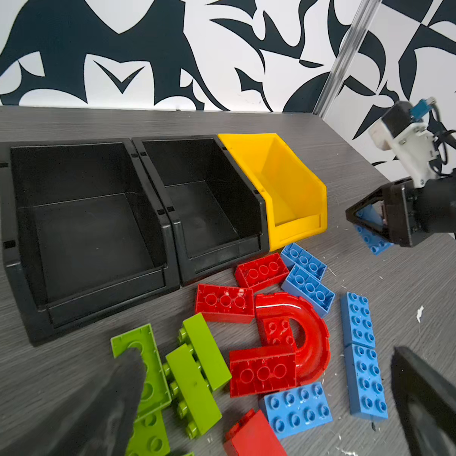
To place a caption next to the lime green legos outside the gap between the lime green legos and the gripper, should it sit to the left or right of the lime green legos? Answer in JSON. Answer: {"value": "left"}
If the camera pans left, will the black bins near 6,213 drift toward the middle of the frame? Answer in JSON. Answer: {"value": "yes"}
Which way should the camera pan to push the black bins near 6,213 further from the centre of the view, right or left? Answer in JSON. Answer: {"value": "right"}
